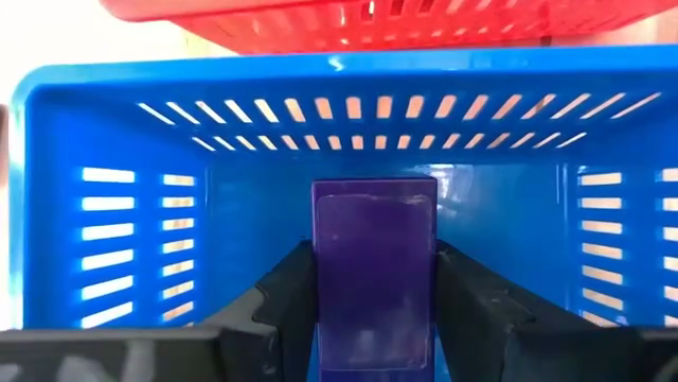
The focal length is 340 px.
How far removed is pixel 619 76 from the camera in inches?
2.46

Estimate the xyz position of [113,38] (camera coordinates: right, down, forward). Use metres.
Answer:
(-0.087, -0.059, 0.129)

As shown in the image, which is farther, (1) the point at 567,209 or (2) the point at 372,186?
(1) the point at 567,209

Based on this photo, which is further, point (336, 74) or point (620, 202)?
point (620, 202)

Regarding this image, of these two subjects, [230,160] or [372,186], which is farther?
[230,160]

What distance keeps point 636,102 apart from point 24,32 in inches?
7.91

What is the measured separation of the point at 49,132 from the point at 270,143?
0.054 meters

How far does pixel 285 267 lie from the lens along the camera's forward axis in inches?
3.28

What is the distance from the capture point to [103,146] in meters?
0.084

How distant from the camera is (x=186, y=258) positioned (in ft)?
0.375

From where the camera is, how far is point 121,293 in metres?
0.090

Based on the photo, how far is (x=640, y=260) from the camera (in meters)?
0.091

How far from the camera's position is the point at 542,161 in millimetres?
114

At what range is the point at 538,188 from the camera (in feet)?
0.372

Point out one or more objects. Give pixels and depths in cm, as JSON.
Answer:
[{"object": "purple block", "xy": [373, 277], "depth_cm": 9.2}]

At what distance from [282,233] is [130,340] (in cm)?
8.6

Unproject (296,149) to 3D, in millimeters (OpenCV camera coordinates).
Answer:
(-15, -14, 110)

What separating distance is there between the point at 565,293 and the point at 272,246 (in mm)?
100
